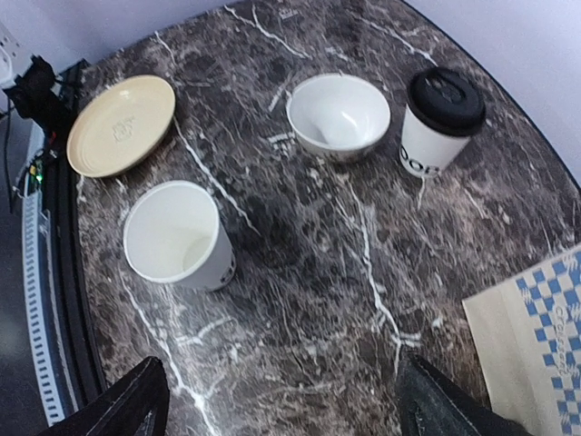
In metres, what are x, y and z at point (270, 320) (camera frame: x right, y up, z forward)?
(-0.012, -0.105, 0.312)

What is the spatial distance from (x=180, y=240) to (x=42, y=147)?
40.3cm

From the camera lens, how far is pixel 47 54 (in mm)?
513

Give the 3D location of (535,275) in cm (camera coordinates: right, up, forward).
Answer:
(18.8, -4.2, 17.5)

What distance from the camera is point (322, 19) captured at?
50.8 centimetres

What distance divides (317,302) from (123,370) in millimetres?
238

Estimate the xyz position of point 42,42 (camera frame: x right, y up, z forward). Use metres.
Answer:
(-0.547, 0.402, 0.482)

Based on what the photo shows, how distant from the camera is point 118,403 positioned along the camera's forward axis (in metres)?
0.06

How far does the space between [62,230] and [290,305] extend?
350mm

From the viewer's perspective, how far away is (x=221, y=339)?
1.010 ft

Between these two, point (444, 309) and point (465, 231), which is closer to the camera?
point (444, 309)

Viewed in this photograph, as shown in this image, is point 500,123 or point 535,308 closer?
point 535,308

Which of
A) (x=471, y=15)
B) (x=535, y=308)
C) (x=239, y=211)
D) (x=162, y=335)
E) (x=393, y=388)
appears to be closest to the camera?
(x=535, y=308)

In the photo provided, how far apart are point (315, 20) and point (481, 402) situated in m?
0.65

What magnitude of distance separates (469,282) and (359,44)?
415mm

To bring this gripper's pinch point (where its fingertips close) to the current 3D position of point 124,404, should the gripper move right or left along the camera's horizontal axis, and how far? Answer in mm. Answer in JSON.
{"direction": "left", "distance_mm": 43}

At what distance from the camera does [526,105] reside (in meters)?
0.39

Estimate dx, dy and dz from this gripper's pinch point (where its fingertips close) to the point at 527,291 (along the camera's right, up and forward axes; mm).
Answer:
(191, -5, 92)

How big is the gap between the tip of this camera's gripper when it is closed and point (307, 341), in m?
0.22

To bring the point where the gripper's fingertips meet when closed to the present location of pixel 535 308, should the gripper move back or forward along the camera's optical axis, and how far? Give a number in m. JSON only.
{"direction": "forward", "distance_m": 0.085}

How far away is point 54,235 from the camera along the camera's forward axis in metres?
0.38

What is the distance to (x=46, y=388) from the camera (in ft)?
0.95

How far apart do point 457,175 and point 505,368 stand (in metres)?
0.24

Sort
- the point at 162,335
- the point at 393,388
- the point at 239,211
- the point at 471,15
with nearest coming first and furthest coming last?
1. the point at 393,388
2. the point at 162,335
3. the point at 239,211
4. the point at 471,15

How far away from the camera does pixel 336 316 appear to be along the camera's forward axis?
306 mm

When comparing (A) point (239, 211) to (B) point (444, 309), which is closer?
(B) point (444, 309)

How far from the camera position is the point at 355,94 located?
1.172 feet
